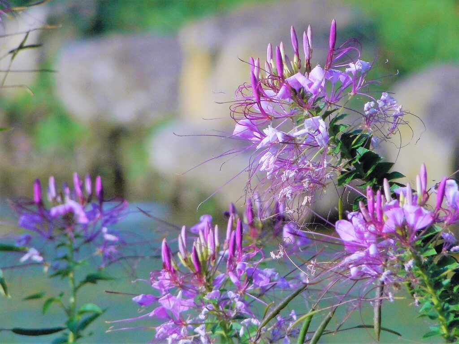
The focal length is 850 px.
[request] Do you know how wide the gray rock at (x=119, y=79) is? Reply in plain English.
[reply] I'd estimate 61.0 centimetres.
[request] Quick question, how long is the flower bud at (x=331, y=44)? Reply in plain English.
[reply] That's around 3.9 centimetres.
[request] Not the length, the width: how wide is the purple flower cluster at (x=304, y=115)? Reply in plain English.
[reply] 13.9 centimetres
